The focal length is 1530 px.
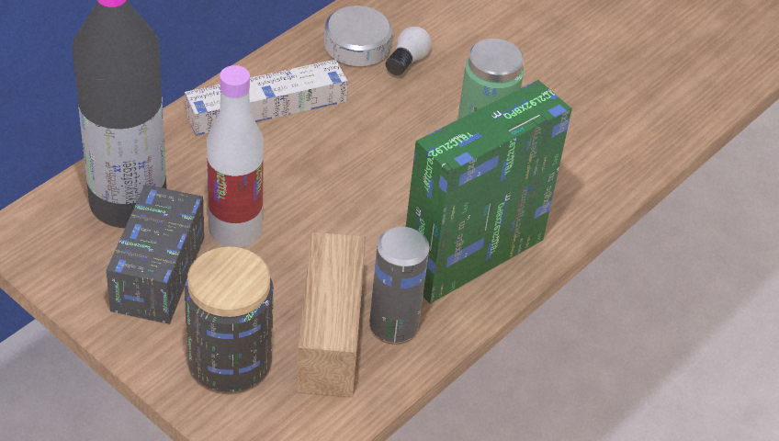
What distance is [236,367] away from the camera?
1531mm

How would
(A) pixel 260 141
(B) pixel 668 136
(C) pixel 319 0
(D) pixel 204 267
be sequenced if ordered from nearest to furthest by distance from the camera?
(D) pixel 204 267 → (A) pixel 260 141 → (B) pixel 668 136 → (C) pixel 319 0

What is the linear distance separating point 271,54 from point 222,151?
0.353 meters

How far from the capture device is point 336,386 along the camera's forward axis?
1.561m

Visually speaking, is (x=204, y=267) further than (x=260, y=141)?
No

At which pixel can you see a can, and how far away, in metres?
(357, 36), 1.902 metres

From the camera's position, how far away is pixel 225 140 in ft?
5.212

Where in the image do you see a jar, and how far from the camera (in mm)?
(229, 319), 1478 mm

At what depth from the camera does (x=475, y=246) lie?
1.646m

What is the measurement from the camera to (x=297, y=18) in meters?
2.602

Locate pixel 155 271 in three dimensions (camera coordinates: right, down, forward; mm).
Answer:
(-242, 53, 1578)

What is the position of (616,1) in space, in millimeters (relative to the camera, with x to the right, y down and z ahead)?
(304, -293, 2041)

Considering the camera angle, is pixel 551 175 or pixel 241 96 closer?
pixel 241 96

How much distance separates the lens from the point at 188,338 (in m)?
1.535

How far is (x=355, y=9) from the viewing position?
1.936m

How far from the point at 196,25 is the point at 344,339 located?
3.282 ft

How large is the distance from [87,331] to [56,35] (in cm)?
68.4

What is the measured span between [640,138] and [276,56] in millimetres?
465

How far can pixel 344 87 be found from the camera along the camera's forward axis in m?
1.852
